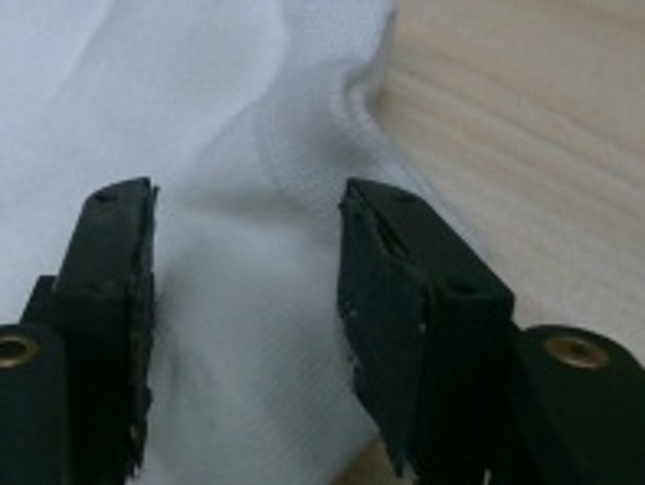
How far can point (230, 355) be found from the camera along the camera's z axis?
9.3 cm

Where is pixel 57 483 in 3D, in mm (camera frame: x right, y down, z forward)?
(-19, 18, 51)

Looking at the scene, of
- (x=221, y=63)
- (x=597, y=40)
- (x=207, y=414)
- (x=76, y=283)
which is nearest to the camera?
(x=76, y=283)

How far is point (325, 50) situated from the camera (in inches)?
4.45

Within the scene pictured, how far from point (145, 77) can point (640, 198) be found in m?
0.085

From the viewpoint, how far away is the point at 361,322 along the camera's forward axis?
0.089m

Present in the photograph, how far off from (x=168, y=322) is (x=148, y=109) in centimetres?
4.1

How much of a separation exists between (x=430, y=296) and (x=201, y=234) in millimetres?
40

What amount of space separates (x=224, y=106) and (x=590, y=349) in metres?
0.066

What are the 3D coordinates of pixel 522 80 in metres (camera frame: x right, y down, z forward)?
(0.036, -0.030, 0.138)

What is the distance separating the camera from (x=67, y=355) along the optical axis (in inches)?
2.69

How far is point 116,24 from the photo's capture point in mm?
127

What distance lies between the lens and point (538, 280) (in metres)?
0.123

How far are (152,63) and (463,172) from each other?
58mm

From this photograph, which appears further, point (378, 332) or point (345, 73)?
point (345, 73)

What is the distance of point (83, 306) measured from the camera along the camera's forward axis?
67 mm

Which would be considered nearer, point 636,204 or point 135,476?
point 135,476

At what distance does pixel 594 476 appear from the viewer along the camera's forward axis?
58mm

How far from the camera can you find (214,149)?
10.7 centimetres

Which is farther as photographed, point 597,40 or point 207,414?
point 597,40

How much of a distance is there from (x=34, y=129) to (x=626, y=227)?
3.98 inches

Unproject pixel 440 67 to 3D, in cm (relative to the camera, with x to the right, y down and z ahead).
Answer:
(2.2, -3.3, 13.9)

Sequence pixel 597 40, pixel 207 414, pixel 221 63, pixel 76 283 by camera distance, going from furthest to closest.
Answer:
1. pixel 597 40
2. pixel 221 63
3. pixel 207 414
4. pixel 76 283
